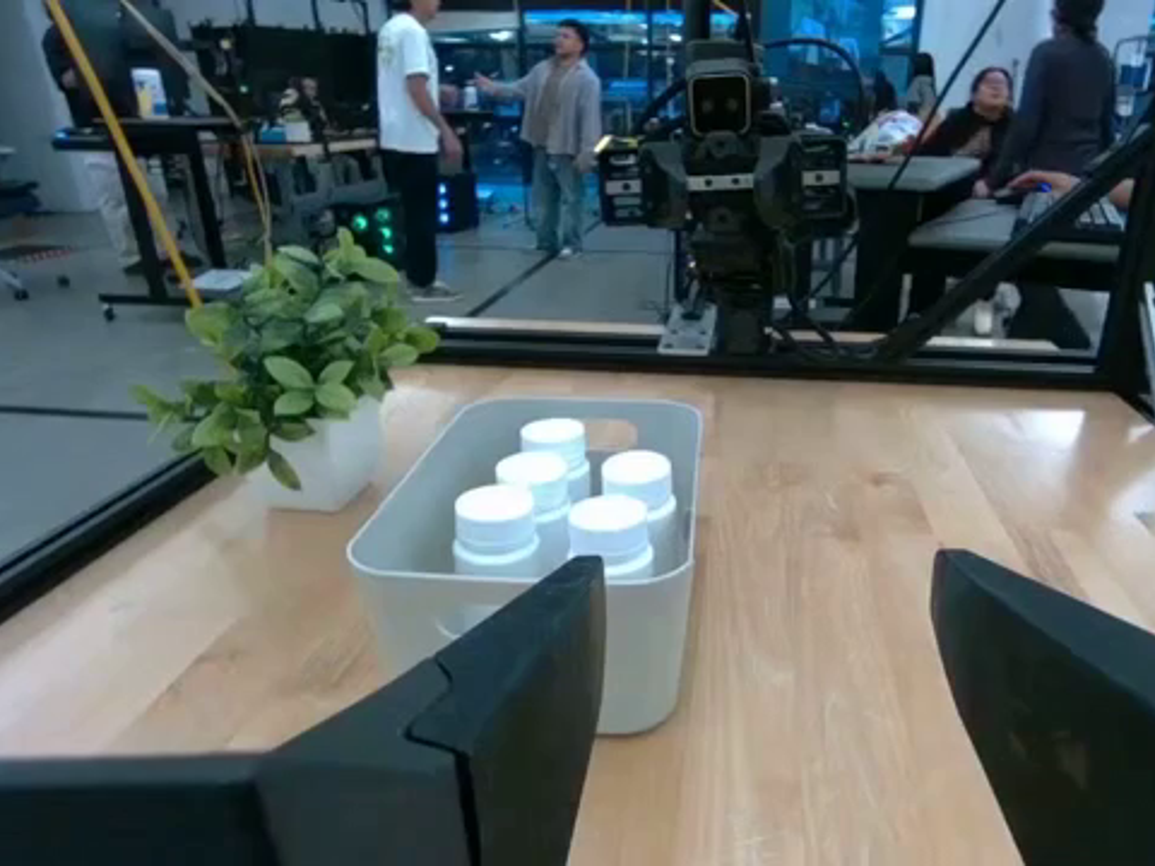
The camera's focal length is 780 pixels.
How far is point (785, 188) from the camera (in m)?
0.55
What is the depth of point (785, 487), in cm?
54.5
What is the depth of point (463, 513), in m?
0.35
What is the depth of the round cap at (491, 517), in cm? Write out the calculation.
Real size: about 3.4 cm
Edge pixels: (455, 517), (532, 517)
Size in the image = 532 - 455 = 77 px
Distance from the camera = focal length * real size / size in the image = 780 * 3.4 / 77 = 34.4 cm
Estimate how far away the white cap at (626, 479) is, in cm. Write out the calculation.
Real size: about 3.4 cm
Edge pixels: (602, 479), (670, 479)
Size in the image = 670 - 602 = 68 px
Distance from the camera = focal length * real size / size in the image = 780 * 3.4 / 68 = 39.0 cm
